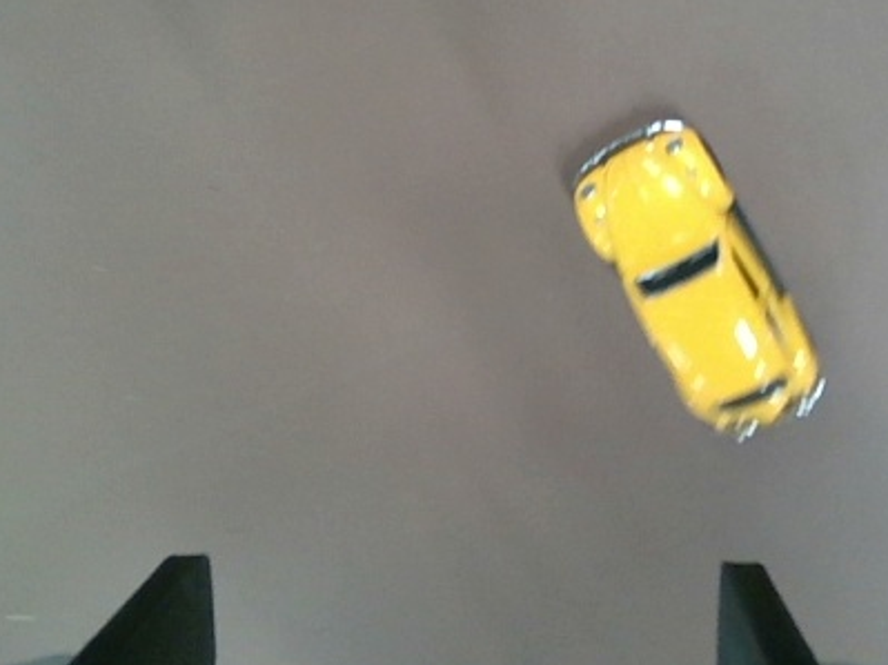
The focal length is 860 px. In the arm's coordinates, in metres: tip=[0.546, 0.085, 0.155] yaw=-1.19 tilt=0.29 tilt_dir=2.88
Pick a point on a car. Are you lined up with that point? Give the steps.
Car: at (702, 310)
Spot straight below the gripper: (571, 286)
Error right in the picture ≈ 0.044 m
Error up in the picture ≈ 0.008 m, ignoring height (the point only appears below the landing spot because of the viewpoint)
Picture right, in the arm's axes = (cos(yaw), sin(yaw)) = (cos(-1.19), sin(-1.19)) = (0.372, -0.928)
Picture up, in the arm's axes = (-sin(yaw), cos(yaw)) = (0.928, 0.372)
Move = error right × picture right + error up × picture up = 0.044 × (0.372, -0.928) + 0.008 × (0.928, 0.372) = (0.024, -0.038) m
New position = tip + move = (0.546, 0.085) + (0.024, -0.038) = (0.570, 0.047) m
Length of the move = √(0.024² + (-0.038)²) = 0.045 m
Lined up (within 0.02 m)? 0.045 ≥ 0.02, so no
